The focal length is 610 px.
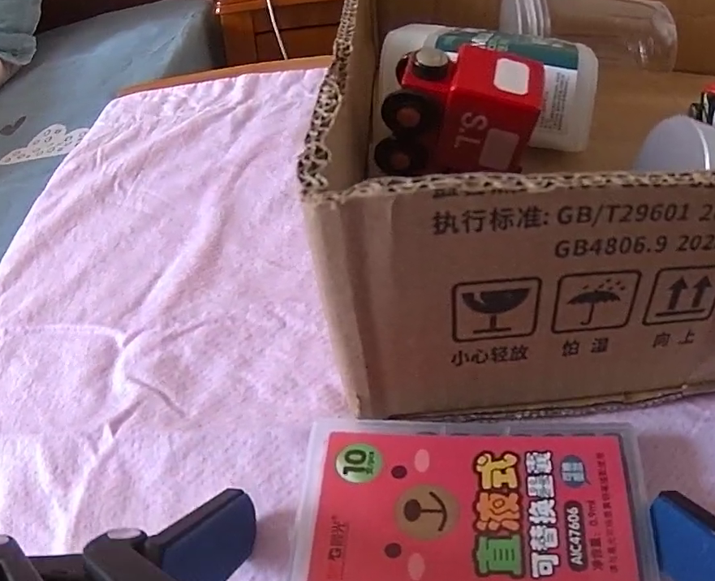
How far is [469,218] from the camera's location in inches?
4.65

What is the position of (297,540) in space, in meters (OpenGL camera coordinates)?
(-0.016, -0.062, -0.142)

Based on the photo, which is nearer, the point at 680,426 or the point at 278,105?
the point at 680,426

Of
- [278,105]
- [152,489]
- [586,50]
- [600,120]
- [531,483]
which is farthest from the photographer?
[278,105]

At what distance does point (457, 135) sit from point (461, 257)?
82mm

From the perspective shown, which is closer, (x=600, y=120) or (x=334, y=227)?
(x=334, y=227)

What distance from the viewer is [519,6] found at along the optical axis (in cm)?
27.3

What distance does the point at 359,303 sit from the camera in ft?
0.436

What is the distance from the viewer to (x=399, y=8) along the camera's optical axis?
0.313 metres

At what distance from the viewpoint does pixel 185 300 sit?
21.5cm

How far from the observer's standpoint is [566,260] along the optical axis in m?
0.125

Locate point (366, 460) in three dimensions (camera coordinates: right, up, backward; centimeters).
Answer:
(0.2, -4.3, -14.9)

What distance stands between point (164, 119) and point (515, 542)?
0.307 meters

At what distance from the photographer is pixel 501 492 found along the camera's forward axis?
13.7cm

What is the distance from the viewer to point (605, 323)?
13.8cm

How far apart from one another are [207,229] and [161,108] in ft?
0.494

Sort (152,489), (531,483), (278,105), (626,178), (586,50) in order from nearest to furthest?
(626,178), (531,483), (152,489), (586,50), (278,105)

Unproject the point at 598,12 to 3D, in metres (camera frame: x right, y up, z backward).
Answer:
(0.120, 0.151, -0.279)

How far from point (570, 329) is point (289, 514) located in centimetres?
8.6

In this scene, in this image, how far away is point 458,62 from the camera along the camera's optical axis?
18.6 centimetres

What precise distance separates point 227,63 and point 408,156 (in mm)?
737

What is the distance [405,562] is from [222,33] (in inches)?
33.40

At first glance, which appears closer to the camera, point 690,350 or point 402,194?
point 402,194
